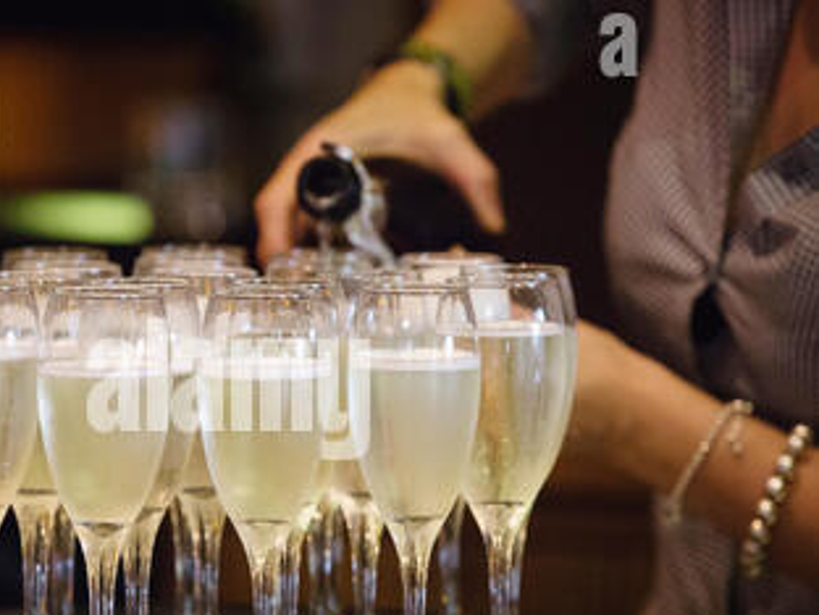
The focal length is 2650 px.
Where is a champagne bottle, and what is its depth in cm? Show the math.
Location: (384, 206)
Endpoints: (297, 180), (497, 243)
Span in the image = √((497 - 297)² + (243 - 180)²) = 210 px
True span ≈ 10.5 cm
Distance = focal length × true span / span in the image = 2650 × 10.5 / 210 = 132.5 cm
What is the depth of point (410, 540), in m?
1.096
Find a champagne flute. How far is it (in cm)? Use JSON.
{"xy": [360, 540], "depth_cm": 118.2}
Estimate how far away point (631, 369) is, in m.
1.312
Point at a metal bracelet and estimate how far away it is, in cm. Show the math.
Location: (704, 453)
Endpoints: (665, 524), (744, 400)
Span in the image = √((744 - 665)² + (524 - 400)²) = 147 px
True span ≈ 7.2 cm
Distance = focal length × true span / span in the image = 2650 × 7.2 / 147 = 129.8 cm
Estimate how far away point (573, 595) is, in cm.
191.6
